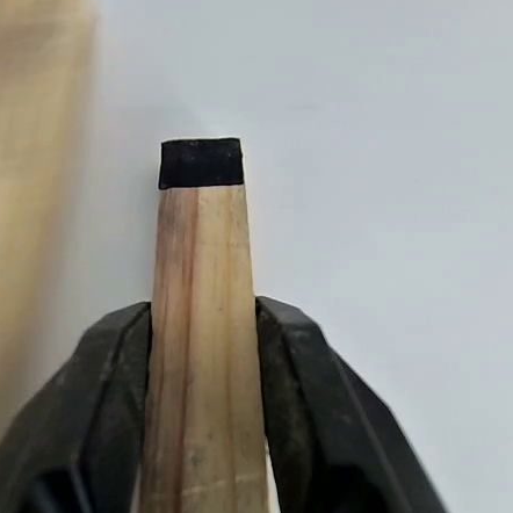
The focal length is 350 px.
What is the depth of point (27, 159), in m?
0.109
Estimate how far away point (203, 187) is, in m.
0.107
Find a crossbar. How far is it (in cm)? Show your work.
Location: (199, 312)
Endpoints: (152, 329), (255, 329)
Span in pixels = 255 − 152 = 103 px
Actual span ≈ 2.6 cm
Depth = focal length × actual span / span in pixels = 350 × 2.6 / 103 = 8.8 cm
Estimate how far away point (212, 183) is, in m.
0.107
